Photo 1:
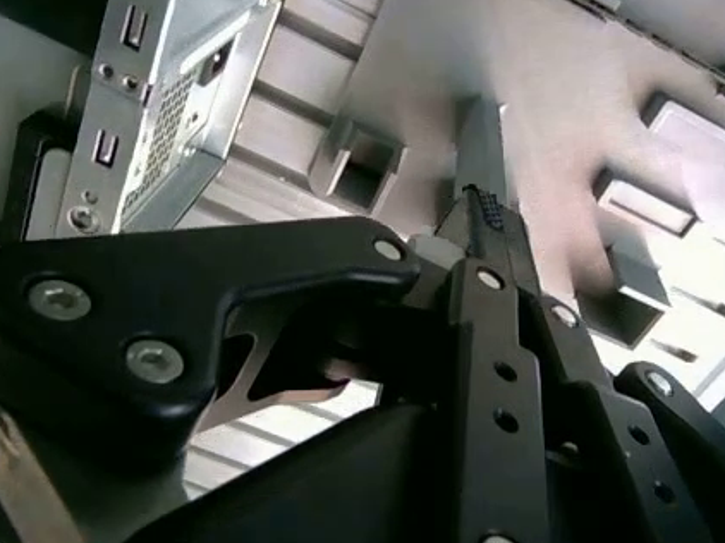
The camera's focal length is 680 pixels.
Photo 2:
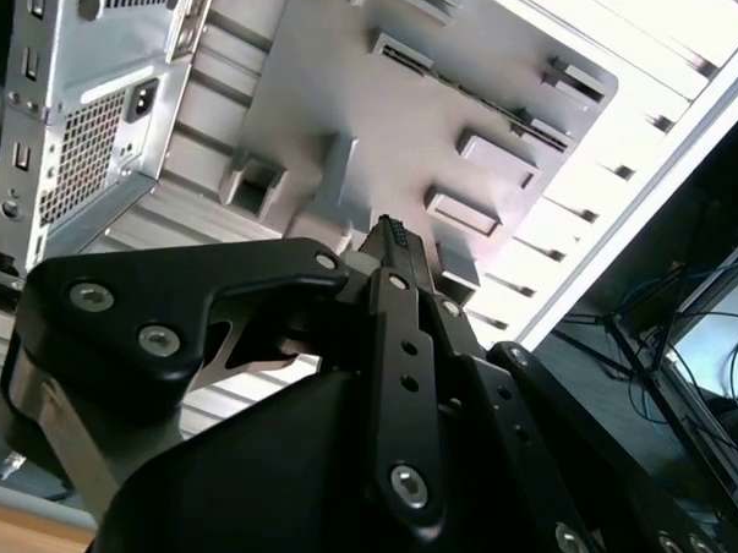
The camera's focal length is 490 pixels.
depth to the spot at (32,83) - 171 mm
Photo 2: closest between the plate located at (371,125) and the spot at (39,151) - the spot at (39,151)
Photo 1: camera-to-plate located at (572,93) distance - 336 mm
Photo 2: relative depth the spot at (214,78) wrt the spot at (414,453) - 260 mm
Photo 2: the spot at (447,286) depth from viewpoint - 399 mm
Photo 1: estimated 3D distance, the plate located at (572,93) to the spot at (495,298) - 253 mm
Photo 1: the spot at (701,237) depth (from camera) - 368 mm
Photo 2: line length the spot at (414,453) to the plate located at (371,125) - 298 mm
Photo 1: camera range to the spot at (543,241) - 383 mm
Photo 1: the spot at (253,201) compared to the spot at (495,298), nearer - the spot at (495,298)
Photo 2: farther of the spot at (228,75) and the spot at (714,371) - the spot at (714,371)
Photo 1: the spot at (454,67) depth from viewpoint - 339 mm
